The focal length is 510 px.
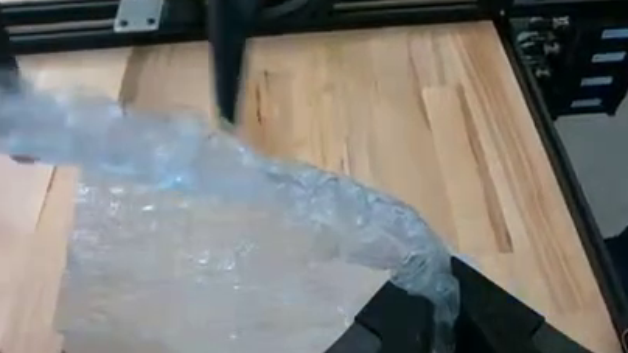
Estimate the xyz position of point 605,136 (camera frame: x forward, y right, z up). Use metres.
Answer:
(1.458, 0.908, 0.128)

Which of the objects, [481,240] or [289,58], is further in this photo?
[289,58]

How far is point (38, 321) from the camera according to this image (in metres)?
0.428

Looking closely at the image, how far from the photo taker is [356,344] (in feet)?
0.217

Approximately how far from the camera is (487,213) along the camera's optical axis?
44.2cm

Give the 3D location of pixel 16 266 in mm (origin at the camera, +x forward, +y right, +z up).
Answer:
(462, -249, -77)

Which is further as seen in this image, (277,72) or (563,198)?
(277,72)

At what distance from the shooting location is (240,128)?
535 mm

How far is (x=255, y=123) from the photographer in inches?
21.08

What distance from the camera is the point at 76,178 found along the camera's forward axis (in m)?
0.509

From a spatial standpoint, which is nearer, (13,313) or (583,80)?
(13,313)

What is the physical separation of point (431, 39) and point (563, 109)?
265 mm

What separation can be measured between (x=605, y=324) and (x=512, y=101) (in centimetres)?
25.1

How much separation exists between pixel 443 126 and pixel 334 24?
0.649 ft

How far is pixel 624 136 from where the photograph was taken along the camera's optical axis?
1.451m

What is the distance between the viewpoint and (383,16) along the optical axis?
0.604 meters

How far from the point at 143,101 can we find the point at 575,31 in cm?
52.7

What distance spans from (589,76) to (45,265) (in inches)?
26.76

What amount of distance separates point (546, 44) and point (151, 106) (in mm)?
490

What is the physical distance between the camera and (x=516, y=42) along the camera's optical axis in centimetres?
57.5

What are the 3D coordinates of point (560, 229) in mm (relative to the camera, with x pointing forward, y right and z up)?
(423, 221, -47)
